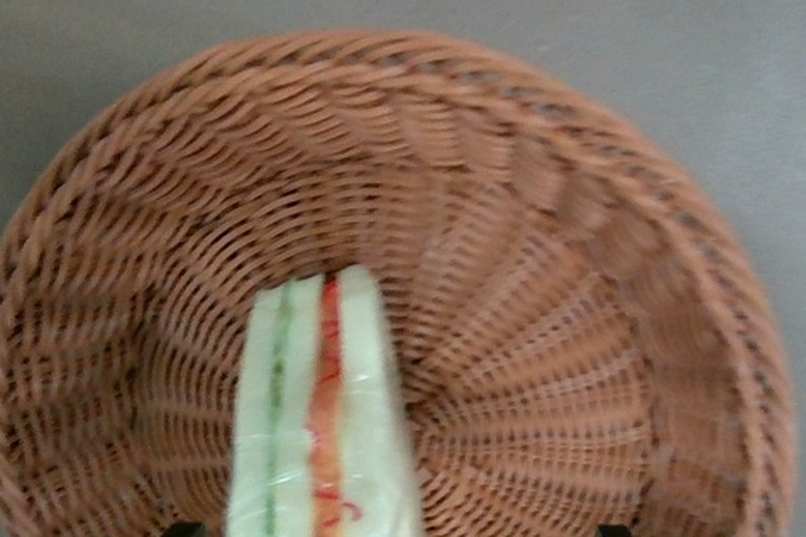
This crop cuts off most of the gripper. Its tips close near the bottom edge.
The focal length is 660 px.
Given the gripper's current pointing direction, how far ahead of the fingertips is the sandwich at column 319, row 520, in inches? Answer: about 1.1 in
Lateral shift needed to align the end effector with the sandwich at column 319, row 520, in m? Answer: 0.028 m left
